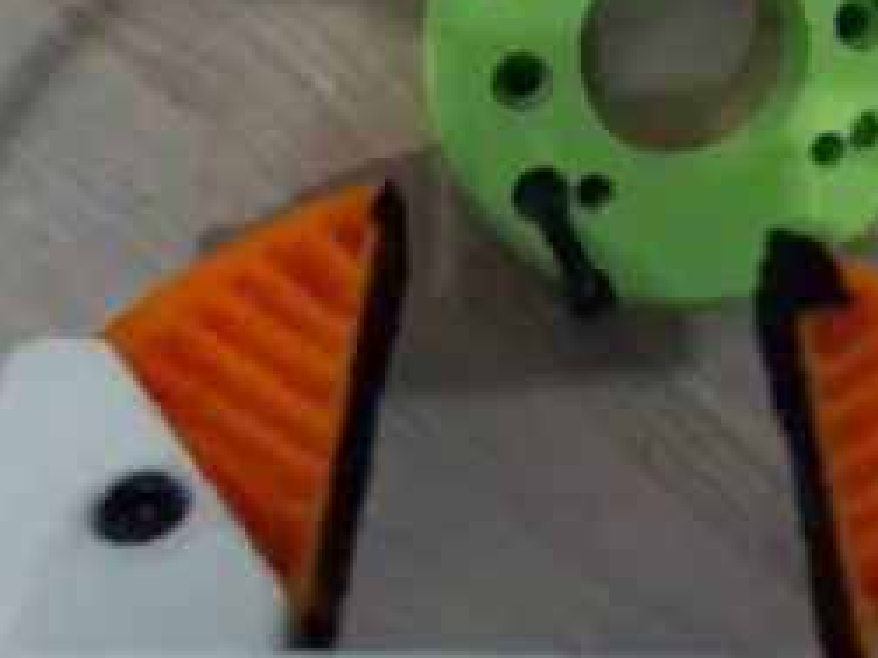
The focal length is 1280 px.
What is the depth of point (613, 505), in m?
0.24
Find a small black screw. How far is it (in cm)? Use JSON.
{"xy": [561, 236], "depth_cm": 20.6}
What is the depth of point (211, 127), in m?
0.22
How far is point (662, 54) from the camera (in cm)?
22.5
